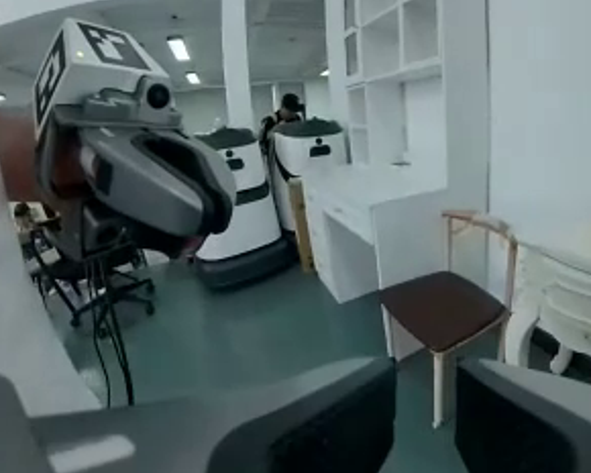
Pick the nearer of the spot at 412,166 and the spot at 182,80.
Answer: the spot at 412,166
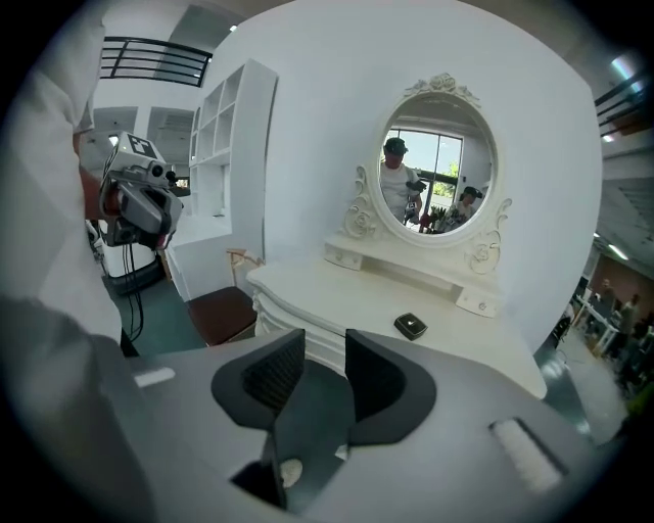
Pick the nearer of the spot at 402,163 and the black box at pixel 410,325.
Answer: the black box at pixel 410,325
